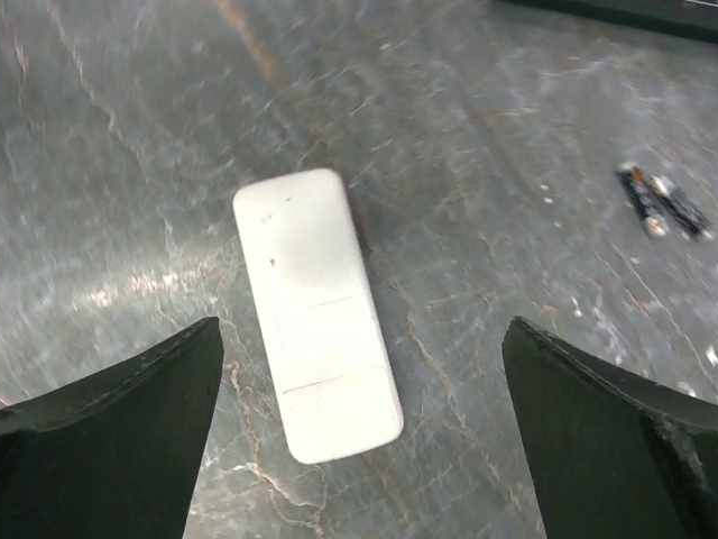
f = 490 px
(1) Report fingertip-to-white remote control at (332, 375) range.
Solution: 7.8 centimetres.
